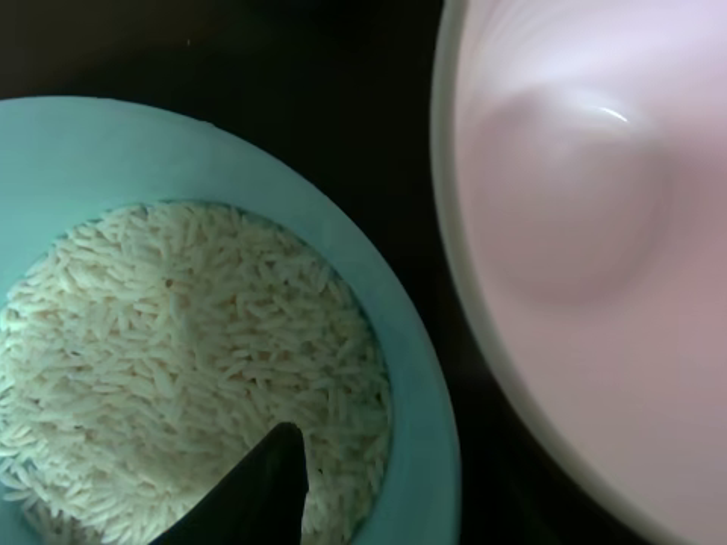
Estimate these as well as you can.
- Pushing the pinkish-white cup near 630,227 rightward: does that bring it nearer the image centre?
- No.
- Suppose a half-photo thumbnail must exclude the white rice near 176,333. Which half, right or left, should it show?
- Right.
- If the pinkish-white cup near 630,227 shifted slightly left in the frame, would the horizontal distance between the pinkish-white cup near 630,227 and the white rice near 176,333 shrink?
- Yes.
